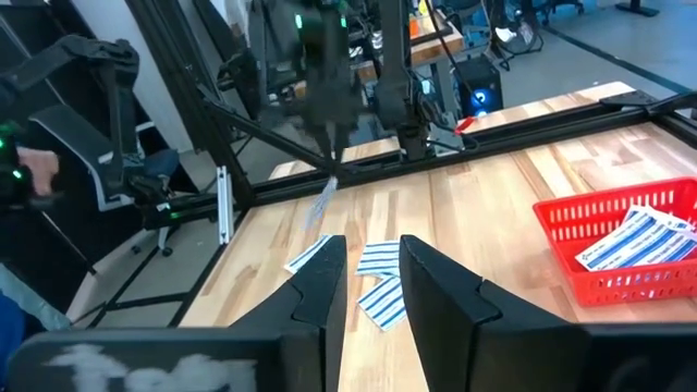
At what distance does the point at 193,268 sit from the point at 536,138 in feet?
7.309

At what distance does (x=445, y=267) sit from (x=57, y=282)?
306.0cm

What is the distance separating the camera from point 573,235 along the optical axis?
398 millimetres

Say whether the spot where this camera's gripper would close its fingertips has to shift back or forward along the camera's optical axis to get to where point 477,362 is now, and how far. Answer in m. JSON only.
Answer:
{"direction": "back", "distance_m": 0.050}

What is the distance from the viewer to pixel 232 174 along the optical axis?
715 millimetres

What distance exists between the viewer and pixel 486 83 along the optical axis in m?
2.180

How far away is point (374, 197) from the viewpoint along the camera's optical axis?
0.633m

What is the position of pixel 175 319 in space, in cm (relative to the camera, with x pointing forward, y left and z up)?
(52.2, 25.0, -18.7)

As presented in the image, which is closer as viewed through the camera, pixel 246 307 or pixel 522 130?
pixel 246 307

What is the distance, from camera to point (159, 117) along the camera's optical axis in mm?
3347

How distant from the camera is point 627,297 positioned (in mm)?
319

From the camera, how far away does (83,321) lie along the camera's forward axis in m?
2.218

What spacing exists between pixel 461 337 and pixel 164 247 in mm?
2885

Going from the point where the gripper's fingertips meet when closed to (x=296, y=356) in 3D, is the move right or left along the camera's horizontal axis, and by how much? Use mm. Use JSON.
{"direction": "left", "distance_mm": 16}

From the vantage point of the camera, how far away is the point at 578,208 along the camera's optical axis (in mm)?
387

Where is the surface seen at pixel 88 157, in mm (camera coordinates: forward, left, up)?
(2230, 1624, 227)

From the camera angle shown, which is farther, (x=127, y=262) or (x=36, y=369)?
(x=127, y=262)

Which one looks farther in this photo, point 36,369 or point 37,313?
point 37,313

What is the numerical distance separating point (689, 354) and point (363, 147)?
795mm

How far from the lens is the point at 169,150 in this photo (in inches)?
101.33

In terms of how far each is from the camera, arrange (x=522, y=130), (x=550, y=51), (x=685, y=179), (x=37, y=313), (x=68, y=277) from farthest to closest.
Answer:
(x=550, y=51) > (x=68, y=277) > (x=37, y=313) > (x=522, y=130) > (x=685, y=179)

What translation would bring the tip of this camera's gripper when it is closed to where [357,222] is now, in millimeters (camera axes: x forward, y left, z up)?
(472, -10, -29)

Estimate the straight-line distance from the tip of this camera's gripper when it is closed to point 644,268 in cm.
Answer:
30.4

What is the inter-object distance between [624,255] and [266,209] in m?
0.587

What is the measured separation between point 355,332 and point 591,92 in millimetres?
661

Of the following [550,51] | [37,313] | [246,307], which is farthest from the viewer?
[550,51]

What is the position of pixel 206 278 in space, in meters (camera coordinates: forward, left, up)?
(0.589, 0.230, -0.141)
